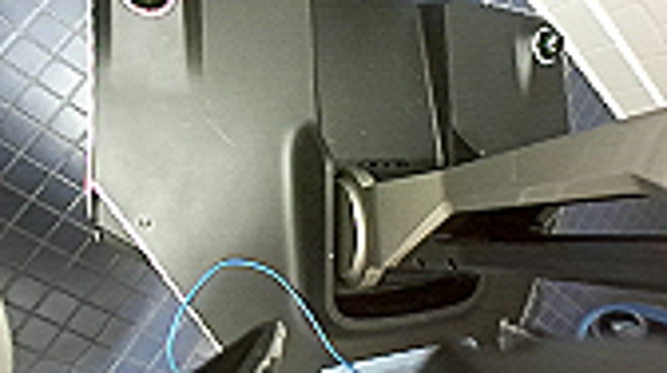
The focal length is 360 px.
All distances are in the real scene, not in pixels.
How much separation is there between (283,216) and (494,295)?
1.013 feet

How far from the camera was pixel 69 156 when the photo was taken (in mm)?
578

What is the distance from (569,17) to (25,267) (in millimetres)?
1272

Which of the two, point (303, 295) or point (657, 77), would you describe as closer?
point (303, 295)

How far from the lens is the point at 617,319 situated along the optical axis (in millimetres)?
1015

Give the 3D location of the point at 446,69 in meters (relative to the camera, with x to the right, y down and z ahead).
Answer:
(0.161, -0.172, 0.482)

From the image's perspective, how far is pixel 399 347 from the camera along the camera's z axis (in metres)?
0.428

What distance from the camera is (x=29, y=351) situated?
0.574 metres

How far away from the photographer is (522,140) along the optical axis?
0.508 metres

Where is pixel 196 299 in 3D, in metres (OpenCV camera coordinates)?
(-0.132, 0.104, 0.354)

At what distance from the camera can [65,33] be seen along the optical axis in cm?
57.1

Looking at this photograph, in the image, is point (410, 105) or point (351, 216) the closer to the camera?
point (351, 216)

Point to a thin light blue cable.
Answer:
(299,299)

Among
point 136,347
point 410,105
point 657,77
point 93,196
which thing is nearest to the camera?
point 93,196

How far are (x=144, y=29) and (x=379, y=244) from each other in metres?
0.313

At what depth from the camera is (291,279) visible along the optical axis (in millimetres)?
389

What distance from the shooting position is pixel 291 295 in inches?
15.24

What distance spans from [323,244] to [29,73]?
21.95 inches
